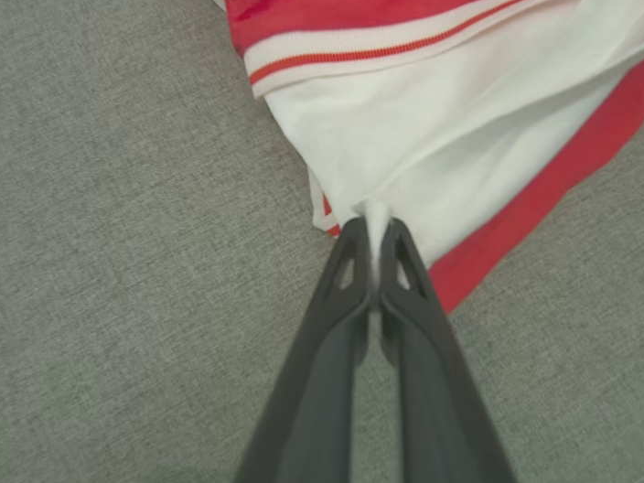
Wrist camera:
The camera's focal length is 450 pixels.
(1) What's the depth of the point at (375,171) in this frame in m?
Solution: approximately 0.140 metres
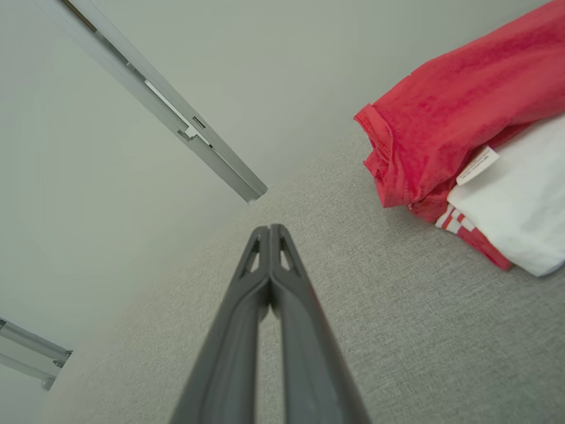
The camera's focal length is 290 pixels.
(2) What's the depth of the point at (176,98) in this frame in m?
Solution: approximately 0.648 metres
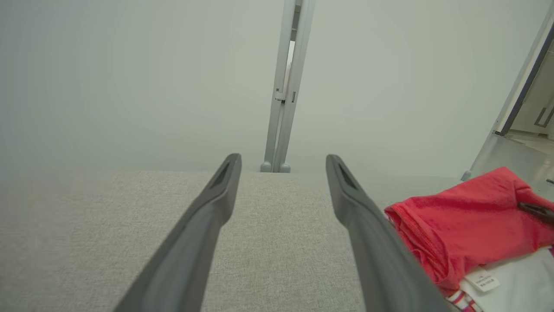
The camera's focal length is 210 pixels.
(3) What's the depth of the garment @ (467,225) in this frame in m?
Solution: approximately 0.280 metres
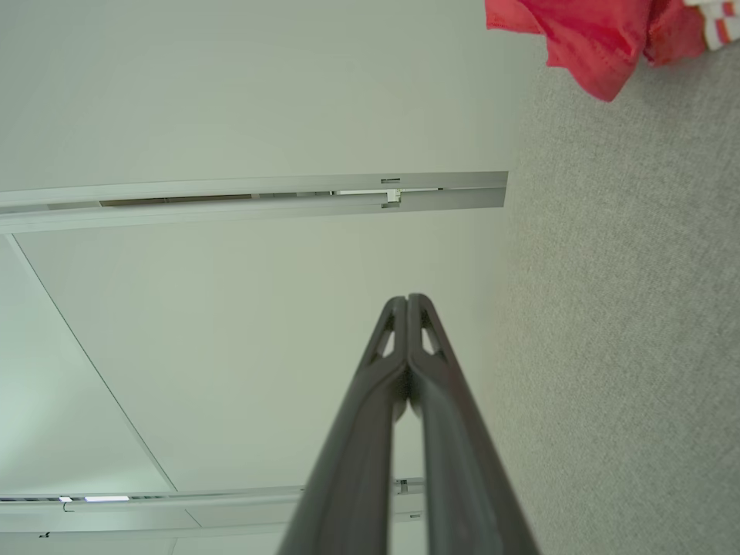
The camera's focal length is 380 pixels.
(4) What's the depth of the red hem @ (588,45) in this frame in m?
Solution: approximately 0.139 metres
